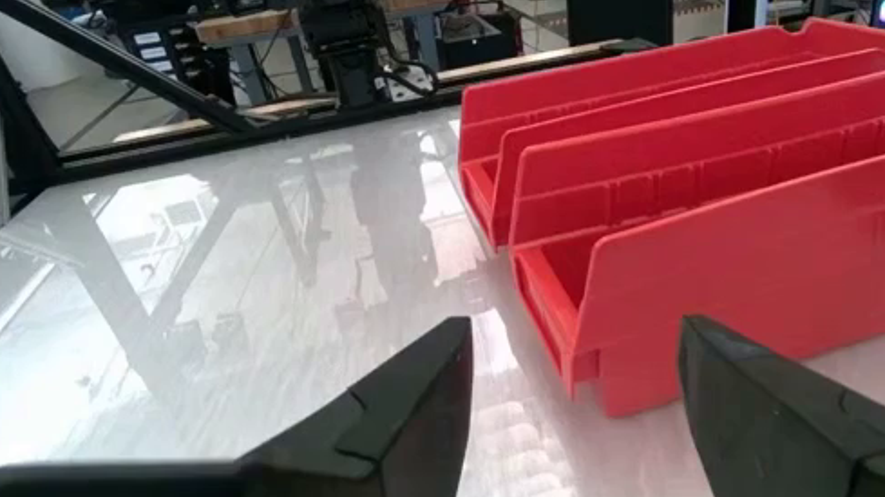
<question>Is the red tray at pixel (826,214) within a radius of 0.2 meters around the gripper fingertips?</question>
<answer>yep</answer>
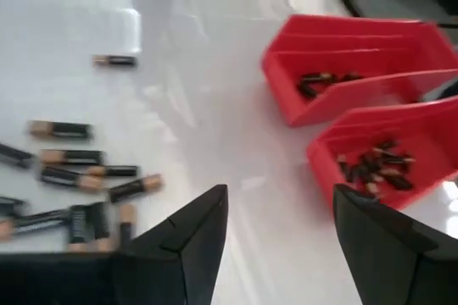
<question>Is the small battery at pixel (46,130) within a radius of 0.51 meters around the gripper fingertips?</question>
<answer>yep</answer>
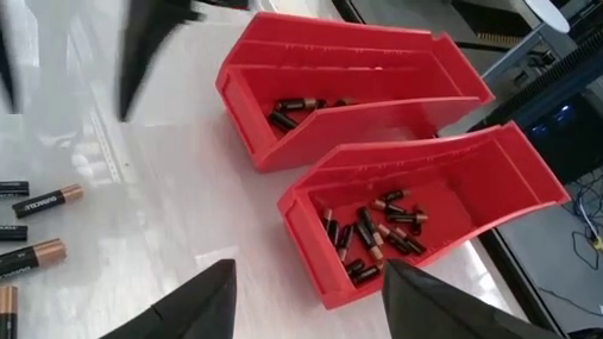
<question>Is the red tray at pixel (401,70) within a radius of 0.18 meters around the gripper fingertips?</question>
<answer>nope</answer>
